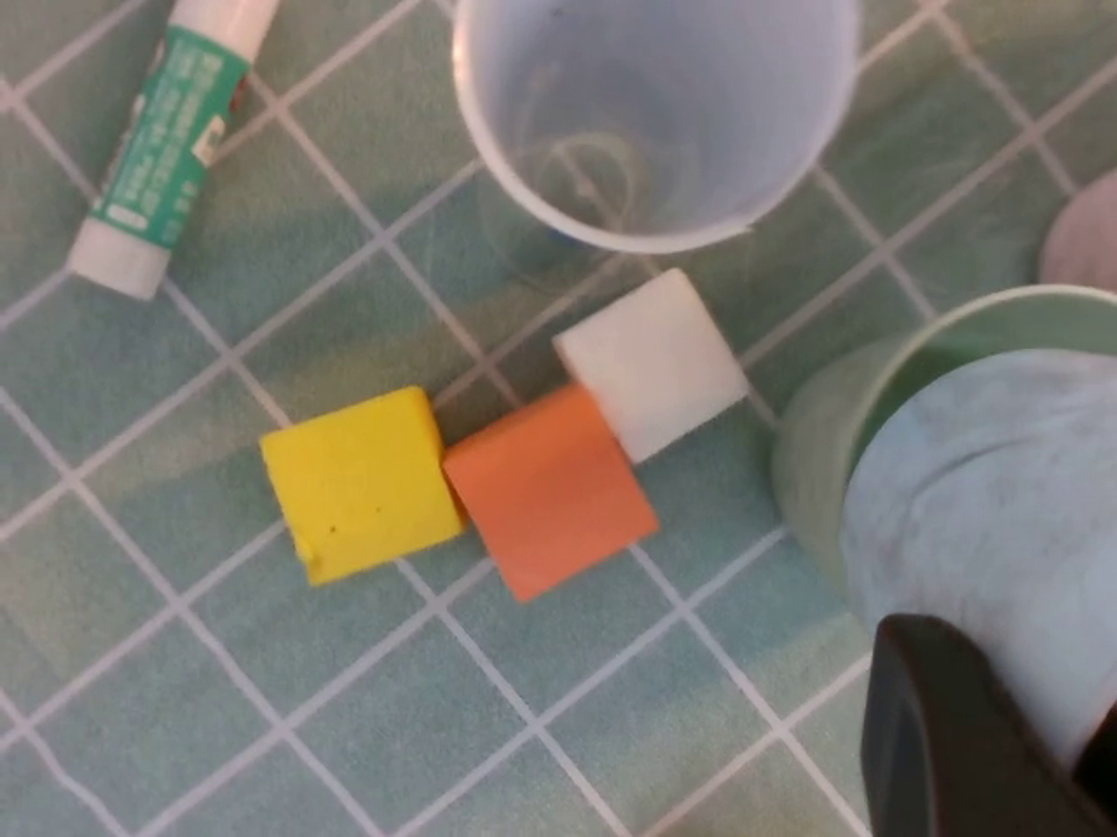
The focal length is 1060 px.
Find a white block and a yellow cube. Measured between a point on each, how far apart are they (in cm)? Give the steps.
White block: at (653, 358), depth ≈ 23.7 cm
Yellow cube: at (355, 471), depth ≈ 22.5 cm
Difference across the image ≈ 6.9 cm
Depth difference = 23.7 - 22.5 = 1.2 cm
Total distance = sqrt(difference across the image^2 + depth difference^2) = sqrt(6.9^2 + 1.2^2) = 7.0 cm
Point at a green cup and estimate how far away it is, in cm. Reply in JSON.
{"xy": [831, 419], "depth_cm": 20.4}
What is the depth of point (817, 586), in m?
0.271
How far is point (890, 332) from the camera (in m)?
0.271
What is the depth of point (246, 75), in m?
0.260
